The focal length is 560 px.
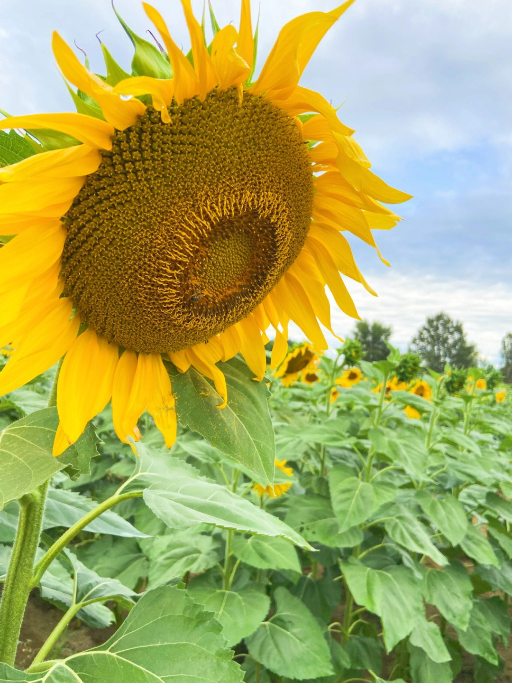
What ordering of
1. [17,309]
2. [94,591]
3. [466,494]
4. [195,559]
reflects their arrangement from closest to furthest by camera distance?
1. [17,309]
2. [94,591]
3. [195,559]
4. [466,494]

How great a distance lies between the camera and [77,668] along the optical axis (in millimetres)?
997

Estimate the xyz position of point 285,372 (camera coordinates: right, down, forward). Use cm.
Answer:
(22, 23, 413)

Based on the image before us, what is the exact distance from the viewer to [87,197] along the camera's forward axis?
30.3 inches

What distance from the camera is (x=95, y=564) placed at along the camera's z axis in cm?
311

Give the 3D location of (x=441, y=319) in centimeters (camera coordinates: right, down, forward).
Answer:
(1547, -182, 4656)

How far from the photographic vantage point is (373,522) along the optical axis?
3.01 m

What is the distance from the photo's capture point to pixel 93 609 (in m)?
1.71

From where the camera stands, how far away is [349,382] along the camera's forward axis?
548cm

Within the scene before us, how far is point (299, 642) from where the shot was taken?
101 inches

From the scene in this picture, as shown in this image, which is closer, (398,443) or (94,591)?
(94,591)

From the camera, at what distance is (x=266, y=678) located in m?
2.93

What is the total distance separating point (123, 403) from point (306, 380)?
181 inches

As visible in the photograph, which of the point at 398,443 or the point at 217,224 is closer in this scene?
the point at 217,224

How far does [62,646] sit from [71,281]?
2.74 meters

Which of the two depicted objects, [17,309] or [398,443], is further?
[398,443]

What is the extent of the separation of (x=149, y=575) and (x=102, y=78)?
2.38m

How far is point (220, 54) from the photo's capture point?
74 cm

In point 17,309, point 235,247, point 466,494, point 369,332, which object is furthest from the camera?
point 369,332

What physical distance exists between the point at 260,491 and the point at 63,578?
1512 millimetres

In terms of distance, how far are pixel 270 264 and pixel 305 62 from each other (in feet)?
1.02

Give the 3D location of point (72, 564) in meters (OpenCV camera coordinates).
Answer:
(-0.51, 0.61, 1.54)

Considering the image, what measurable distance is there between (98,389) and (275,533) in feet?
1.26
